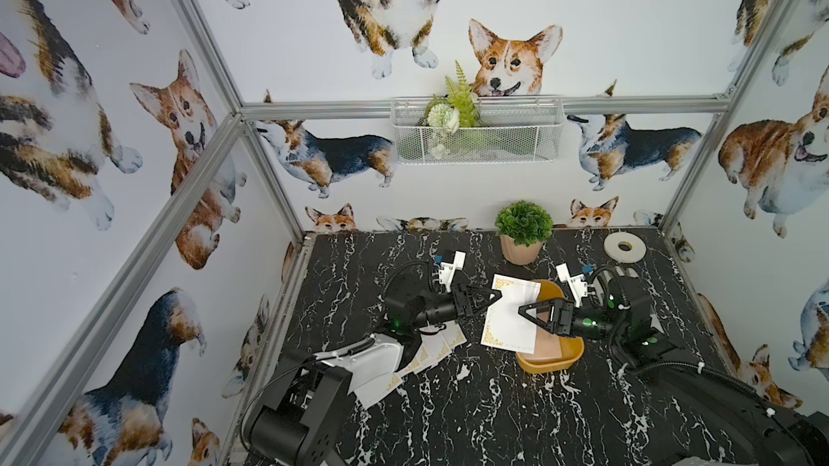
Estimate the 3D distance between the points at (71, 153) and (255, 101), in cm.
46.4
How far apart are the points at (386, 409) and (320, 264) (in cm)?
50.7
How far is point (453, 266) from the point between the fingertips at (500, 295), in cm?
11.2
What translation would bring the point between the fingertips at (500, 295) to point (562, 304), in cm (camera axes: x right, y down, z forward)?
10.8, 1.0, -7.6
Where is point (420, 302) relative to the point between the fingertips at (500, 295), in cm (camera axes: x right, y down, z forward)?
-15.1, 0.5, -8.9
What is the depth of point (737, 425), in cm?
48.1
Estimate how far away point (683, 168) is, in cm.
110.7
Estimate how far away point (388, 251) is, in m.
1.20
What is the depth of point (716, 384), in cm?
52.3
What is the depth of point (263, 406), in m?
0.47
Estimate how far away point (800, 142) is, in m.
0.79
